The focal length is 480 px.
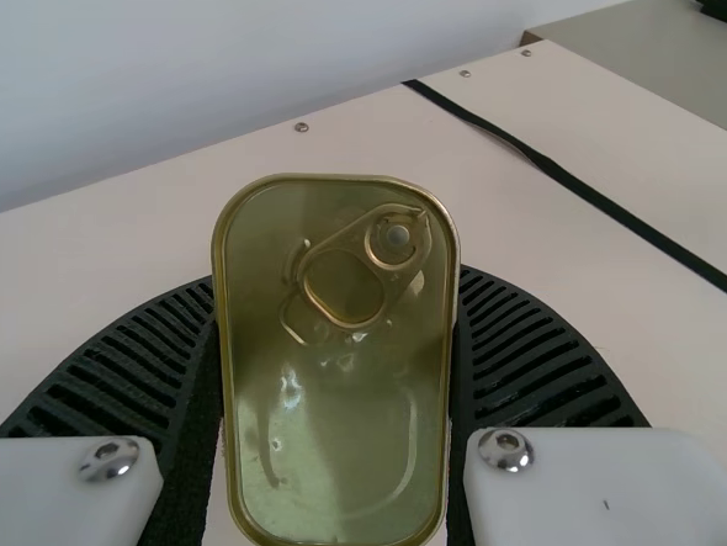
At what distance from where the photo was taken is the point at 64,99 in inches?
14.91

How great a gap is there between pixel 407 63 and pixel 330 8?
148 mm

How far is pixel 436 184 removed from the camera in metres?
0.437

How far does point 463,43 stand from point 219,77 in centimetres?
35.9

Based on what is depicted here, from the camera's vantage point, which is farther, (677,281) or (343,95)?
(343,95)

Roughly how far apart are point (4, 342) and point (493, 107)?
1.623 ft

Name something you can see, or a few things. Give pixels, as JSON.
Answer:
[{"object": "pull ring", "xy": [343, 281]}]

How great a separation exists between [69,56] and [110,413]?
381 mm

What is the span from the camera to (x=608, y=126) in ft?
1.785

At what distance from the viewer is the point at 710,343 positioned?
14.00 inches

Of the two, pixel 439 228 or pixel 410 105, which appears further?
pixel 410 105

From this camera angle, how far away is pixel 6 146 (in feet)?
1.222

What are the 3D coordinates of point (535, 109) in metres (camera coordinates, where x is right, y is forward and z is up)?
(0.199, 0.547, 0.190)

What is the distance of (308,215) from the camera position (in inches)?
4.12

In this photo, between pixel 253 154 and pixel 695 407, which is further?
pixel 253 154

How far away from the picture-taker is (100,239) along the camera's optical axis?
0.353 metres

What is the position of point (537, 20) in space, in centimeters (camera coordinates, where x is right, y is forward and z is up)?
(27.1, 72.9, 39.2)

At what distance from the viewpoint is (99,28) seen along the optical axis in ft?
1.190
